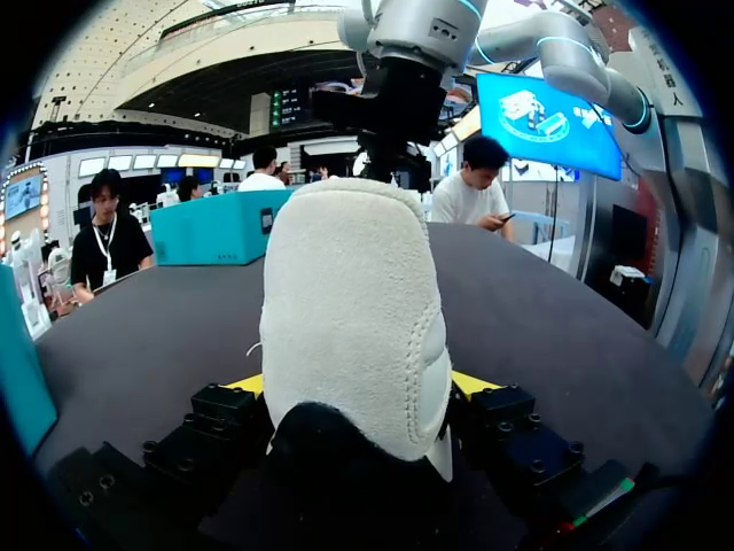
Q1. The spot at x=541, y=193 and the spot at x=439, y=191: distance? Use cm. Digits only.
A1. 303.7

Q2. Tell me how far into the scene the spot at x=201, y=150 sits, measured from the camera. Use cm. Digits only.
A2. 515.4

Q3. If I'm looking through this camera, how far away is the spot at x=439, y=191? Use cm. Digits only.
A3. 125.2

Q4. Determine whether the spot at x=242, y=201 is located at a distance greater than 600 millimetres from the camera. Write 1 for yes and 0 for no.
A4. 0

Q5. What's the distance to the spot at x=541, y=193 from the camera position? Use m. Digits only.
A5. 2.907

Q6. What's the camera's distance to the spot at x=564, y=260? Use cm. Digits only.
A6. 142.2

